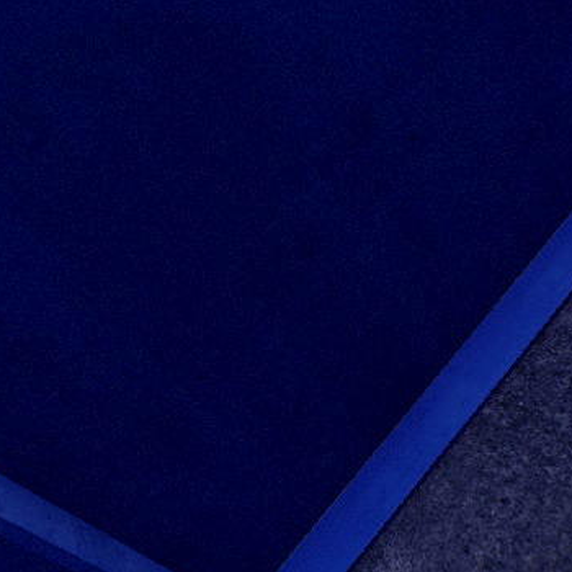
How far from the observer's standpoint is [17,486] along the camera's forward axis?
8.84 ft

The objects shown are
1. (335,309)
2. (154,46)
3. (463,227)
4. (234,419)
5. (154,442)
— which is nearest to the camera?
(154,46)

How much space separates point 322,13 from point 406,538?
3.18 metres

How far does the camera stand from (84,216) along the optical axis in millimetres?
2772

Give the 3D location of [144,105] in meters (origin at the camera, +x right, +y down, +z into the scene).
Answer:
(-0.71, -0.88, 2.86)

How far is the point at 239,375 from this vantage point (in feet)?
10.6

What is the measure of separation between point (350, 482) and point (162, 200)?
2385 mm

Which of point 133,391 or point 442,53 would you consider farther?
point 442,53

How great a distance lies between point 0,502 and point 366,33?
10.7 feet

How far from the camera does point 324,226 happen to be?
11.1ft

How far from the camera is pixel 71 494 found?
285 cm

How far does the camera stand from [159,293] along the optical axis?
9.76 ft

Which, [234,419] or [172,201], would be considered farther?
[234,419]

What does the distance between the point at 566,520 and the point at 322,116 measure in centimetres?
267

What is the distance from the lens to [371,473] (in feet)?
12.1

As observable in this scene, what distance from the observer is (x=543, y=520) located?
8.87 feet

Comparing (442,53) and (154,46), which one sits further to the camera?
(442,53)

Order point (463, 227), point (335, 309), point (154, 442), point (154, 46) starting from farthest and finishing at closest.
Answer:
point (463, 227) > point (335, 309) > point (154, 442) > point (154, 46)

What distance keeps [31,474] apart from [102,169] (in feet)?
5.48

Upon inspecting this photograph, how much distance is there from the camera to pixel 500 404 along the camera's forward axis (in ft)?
11.4

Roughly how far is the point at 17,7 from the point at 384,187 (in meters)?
2.16

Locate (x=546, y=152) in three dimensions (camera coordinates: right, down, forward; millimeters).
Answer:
(1990, -972, 4188)

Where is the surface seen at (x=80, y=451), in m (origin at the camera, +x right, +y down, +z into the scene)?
(-1.16, 0.95, 2.86)
